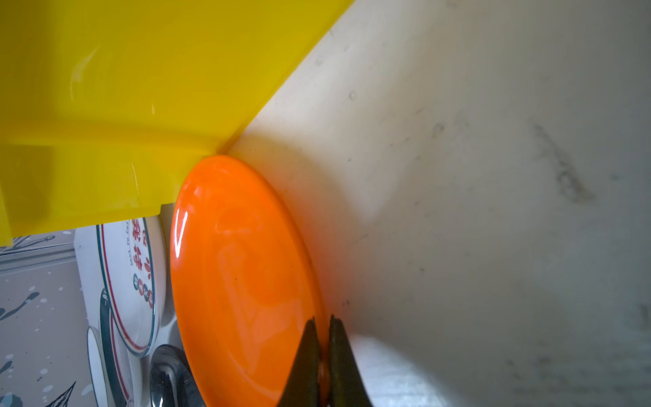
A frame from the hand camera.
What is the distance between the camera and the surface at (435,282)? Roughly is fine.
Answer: Roughly 8 centimetres
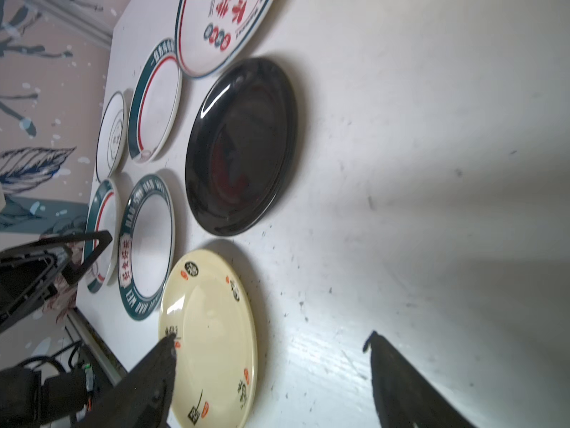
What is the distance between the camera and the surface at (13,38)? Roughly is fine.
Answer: Roughly 54 centimetres
